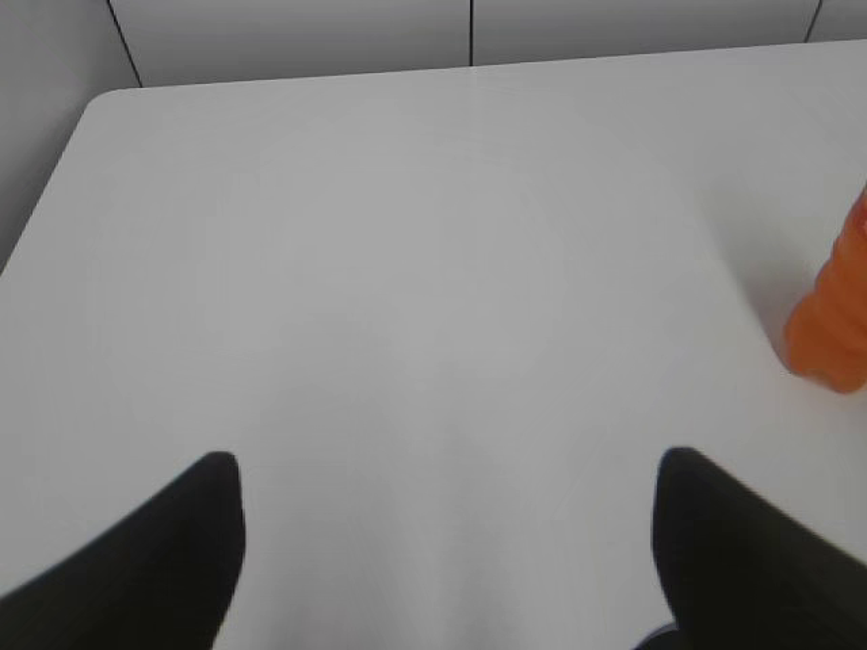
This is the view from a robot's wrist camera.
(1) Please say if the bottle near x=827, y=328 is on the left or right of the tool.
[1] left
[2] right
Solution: [2]
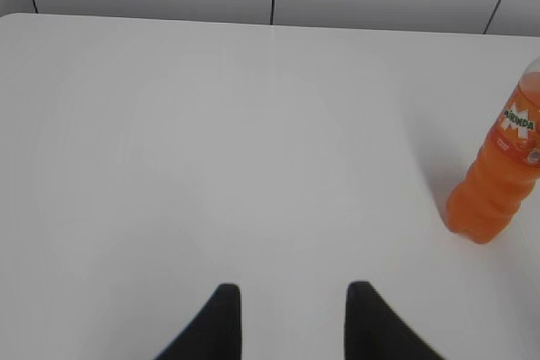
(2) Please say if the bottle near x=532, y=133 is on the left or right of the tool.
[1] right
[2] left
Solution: [1]
